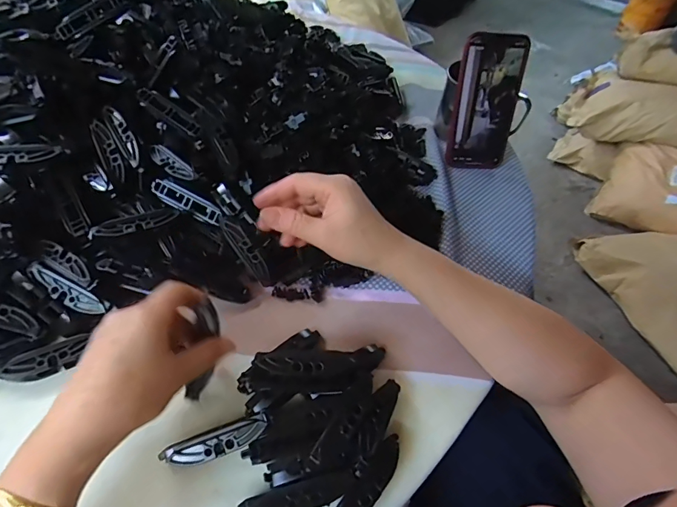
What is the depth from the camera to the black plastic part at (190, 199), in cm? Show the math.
Edge pixels: (151, 183), (220, 217)
Physical size across the line of sight ≈ 7.4 cm
Apparent size = sqrt((220 - 151)^2 + (217 - 183)^2) = 77 px
Focal length ≈ 420 px
Distance from the camera = focal length * physical size / apparent size = 420 * 7.4 / 77 = 40.4 cm
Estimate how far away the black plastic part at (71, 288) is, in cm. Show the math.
Edge pixels: (27, 269), (105, 313)
Physical size across the line of sight ≈ 7.5 cm
Apparent size = sqrt((105 - 27)^2 + (313 - 269)^2) = 90 px
Distance from the camera = focal length * physical size / apparent size = 420 * 7.5 / 90 = 35.0 cm
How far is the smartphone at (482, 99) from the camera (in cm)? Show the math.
Edge pixels: (504, 33), (480, 168)
Physical size across the line of sight ≈ 17.0 cm
Apparent size = sqrt((504 - 480)^2 + (168 - 33)^2) = 137 px
Distance from the camera = focal length * physical size / apparent size = 420 * 17.0 / 137 = 52.1 cm
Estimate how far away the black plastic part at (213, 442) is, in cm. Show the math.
Edge pixels: (159, 460), (267, 419)
Physical size across the line of sight ≈ 8.2 cm
Apparent size = sqrt((267 - 159)^2 + (460 - 419)^2) = 116 px
Distance from the camera = focal length * physical size / apparent size = 420 * 8.2 / 116 = 29.7 cm
